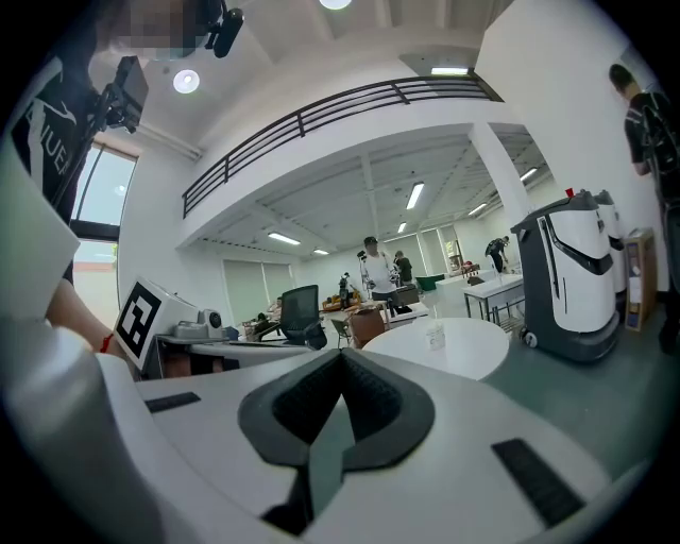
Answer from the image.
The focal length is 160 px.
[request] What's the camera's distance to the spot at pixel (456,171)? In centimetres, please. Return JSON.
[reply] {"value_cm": 256.8}
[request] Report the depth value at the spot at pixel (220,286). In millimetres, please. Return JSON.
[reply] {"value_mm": 3387}
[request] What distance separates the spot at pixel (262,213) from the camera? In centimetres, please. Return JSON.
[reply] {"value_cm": 266.8}
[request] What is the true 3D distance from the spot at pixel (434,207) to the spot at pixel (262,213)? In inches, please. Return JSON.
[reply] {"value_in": 182.0}
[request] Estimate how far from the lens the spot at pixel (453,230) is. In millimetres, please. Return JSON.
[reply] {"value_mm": 4927}
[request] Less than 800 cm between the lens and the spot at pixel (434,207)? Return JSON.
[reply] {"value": true}
